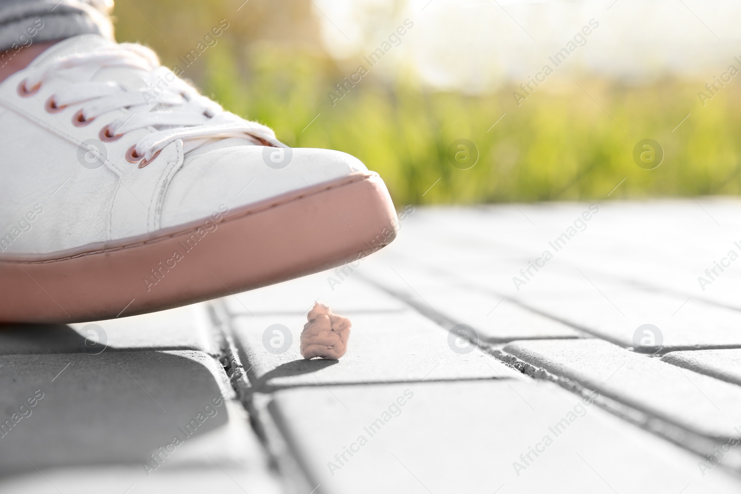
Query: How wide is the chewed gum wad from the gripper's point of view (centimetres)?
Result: 2.0 centimeters
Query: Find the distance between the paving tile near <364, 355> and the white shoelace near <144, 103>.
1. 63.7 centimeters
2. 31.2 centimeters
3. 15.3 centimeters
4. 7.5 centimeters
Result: 3
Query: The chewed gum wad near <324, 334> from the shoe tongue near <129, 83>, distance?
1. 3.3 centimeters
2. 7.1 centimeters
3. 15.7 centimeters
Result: 3
